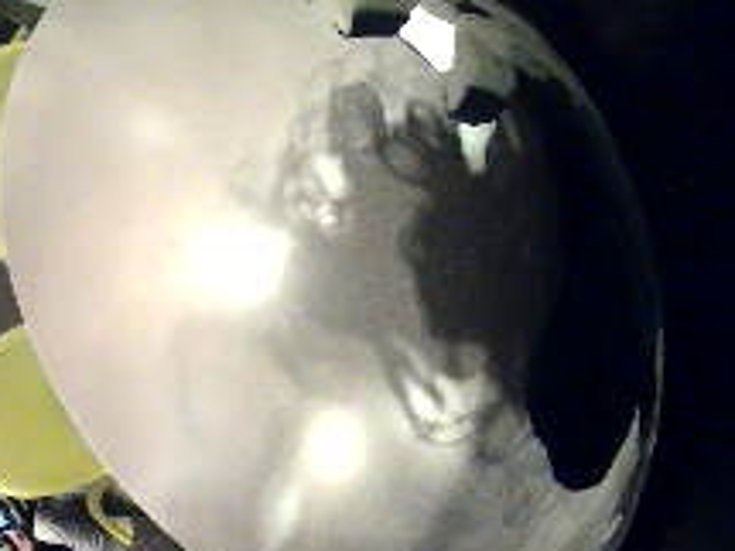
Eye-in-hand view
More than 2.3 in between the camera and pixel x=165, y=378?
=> yes
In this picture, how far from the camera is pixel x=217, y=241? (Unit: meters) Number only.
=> 0.09
